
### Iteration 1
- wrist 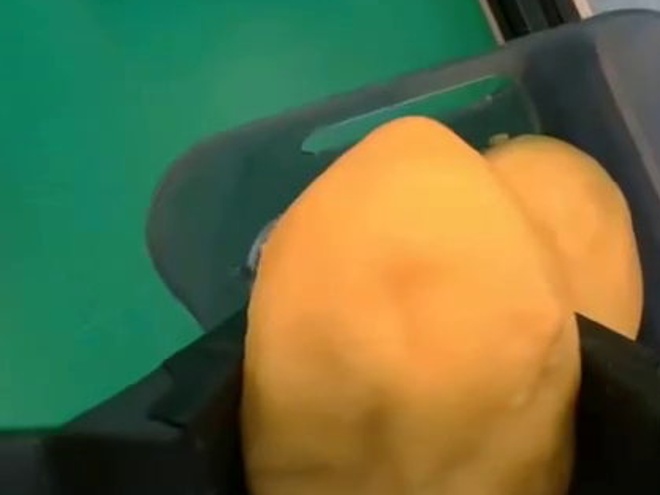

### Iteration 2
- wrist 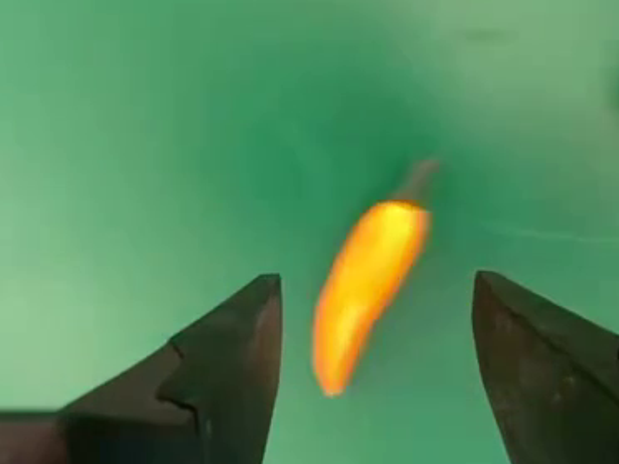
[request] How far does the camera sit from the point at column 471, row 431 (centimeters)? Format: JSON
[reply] {"result_cm": 16}
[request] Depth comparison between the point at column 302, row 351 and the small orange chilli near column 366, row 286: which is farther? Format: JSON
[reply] {"result": "point at column 302, row 351"}
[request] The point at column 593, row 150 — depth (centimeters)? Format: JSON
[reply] {"result_cm": 13}
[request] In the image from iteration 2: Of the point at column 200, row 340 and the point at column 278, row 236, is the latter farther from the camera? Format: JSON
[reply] {"result": true}
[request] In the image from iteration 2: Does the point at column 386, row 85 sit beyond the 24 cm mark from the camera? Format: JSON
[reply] {"result": false}
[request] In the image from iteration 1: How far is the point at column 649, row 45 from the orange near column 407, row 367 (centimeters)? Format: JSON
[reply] {"result_cm": 11}
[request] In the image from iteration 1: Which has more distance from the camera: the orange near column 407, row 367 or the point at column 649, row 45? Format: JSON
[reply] {"result": "point at column 649, row 45"}
